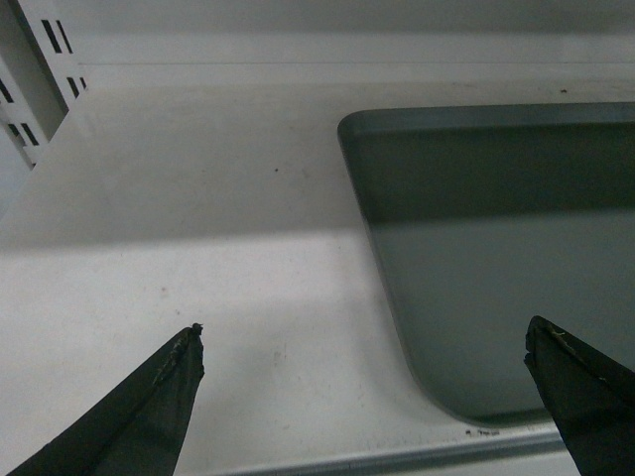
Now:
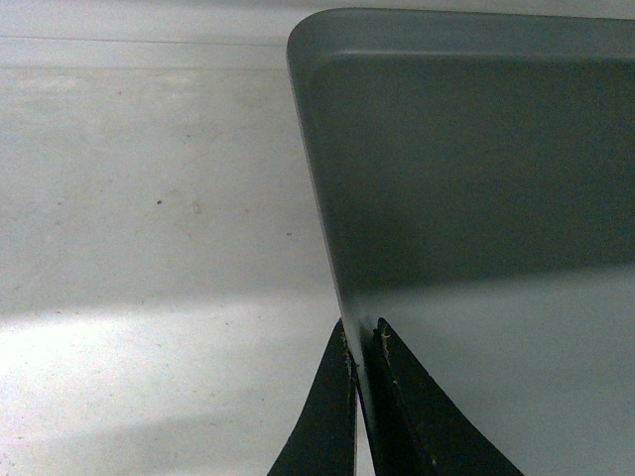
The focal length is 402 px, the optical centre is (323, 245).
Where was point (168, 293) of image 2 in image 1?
[292, 227]
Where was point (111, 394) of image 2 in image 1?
[260, 288]
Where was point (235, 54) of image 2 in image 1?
[322, 70]
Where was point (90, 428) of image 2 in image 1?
[248, 308]
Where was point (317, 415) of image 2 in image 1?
on the gripper
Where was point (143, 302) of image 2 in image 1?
[274, 233]
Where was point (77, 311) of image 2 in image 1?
[227, 237]
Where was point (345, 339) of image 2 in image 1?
on the gripper
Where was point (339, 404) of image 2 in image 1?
on the gripper
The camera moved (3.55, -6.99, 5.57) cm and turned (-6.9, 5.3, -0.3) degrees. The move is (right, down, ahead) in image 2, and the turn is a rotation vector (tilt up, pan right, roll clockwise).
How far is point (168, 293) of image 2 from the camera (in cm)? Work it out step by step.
Same point in image 1: (292, 227)
Lens distortion: small
Without the rotation = (292, 227) rotated by (6.9, -5.3, 0.3) degrees = (254, 177)
Parallax in y = 177 − 293 = -116 px
Pixels from centre = 177 − 245 = -68 px
Depth = (focal length × move down − pixels from centre × move ahead) ÷ parallax = (402 × (-6.99) − (-68) × 5.57) ÷ (-116) = (-2809.98 − (-378.76)) ÷ (-116) = -2431.22 ÷ (-116) = 21.0 cm
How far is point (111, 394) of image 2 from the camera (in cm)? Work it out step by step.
Same point in image 1: (260, 288)
Lens distortion: small
Without the rotation = (260, 288) rotated by (6.9, -5.3, 0.3) degrees = (222, 239)
Parallax in y = 239 − 394 = -155 px
Pixels from centre = 239 − 245 = -6 px
Depth = (focal length × move down − pixels from centre × move ahead) ÷ parallax = (402 × (-6.99) − (-6) × 5.57) ÷ (-155) = (-2809.98 − (-33.42)) ÷ (-155) = -2776.56 ÷ (-155) = 17.9 cm
